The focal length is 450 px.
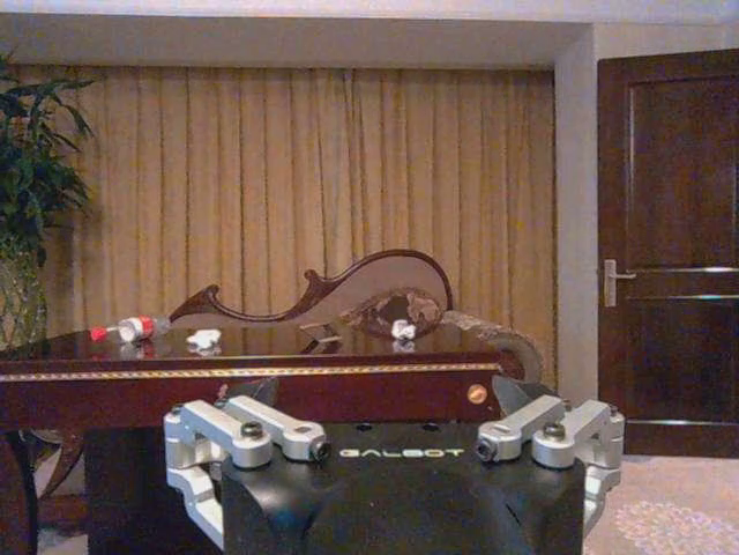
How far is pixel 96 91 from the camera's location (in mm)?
2991

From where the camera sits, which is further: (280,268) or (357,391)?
(280,268)

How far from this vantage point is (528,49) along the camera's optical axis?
269.9 centimetres

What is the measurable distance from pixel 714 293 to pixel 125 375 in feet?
8.51

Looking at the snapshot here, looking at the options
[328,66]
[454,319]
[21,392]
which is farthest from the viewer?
[328,66]

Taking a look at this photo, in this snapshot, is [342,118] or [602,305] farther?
[342,118]

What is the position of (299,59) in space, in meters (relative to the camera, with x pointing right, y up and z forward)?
(-0.412, 1.402, 2.841)

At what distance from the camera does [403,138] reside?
3143 millimetres

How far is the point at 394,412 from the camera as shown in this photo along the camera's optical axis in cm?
101.9

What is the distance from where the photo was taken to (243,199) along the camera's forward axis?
3.07 metres

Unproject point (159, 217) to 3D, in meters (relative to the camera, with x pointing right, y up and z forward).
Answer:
(-1.386, 0.428, 3.042)

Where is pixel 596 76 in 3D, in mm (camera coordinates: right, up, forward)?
(1197, 1056, 2312)

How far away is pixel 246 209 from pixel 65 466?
1864 mm

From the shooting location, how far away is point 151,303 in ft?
10.06

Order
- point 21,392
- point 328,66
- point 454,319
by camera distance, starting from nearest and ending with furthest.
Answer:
1. point 21,392
2. point 454,319
3. point 328,66

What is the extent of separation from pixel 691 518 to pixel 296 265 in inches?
96.41

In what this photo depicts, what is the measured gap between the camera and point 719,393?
2.24 metres

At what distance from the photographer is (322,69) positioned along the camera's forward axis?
308.1 centimetres

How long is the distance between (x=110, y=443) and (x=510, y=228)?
8.968ft

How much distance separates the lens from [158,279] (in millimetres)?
3060

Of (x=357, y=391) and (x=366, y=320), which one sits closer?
(x=357, y=391)

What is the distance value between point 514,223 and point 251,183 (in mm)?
1864

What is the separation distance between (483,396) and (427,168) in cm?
239.5
